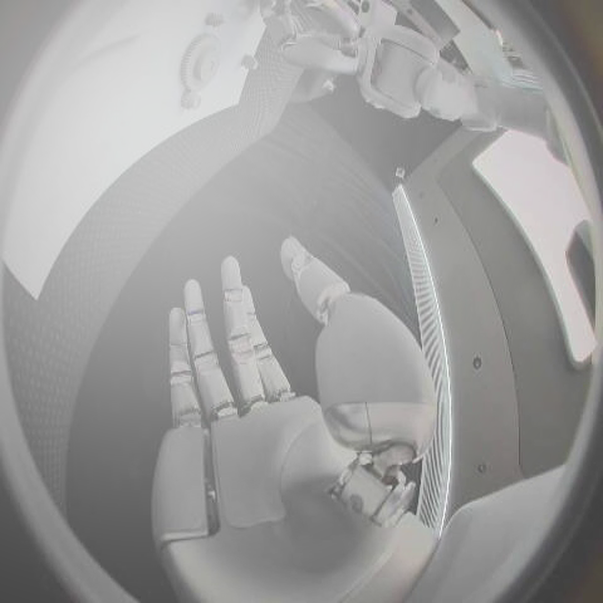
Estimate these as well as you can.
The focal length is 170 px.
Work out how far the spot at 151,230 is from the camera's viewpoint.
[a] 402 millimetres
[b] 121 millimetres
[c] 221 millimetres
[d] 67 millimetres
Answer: [c] 221 millimetres
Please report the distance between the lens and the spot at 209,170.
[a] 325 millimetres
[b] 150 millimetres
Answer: [a] 325 millimetres
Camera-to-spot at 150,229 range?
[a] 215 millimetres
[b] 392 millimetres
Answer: [a] 215 millimetres
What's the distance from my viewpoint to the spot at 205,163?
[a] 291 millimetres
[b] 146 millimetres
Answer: [a] 291 millimetres
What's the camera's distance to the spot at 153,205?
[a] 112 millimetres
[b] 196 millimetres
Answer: [b] 196 millimetres
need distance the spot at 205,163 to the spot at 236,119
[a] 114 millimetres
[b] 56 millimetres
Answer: [a] 114 millimetres
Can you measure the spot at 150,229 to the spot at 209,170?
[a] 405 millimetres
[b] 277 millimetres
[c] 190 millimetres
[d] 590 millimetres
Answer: [c] 190 millimetres
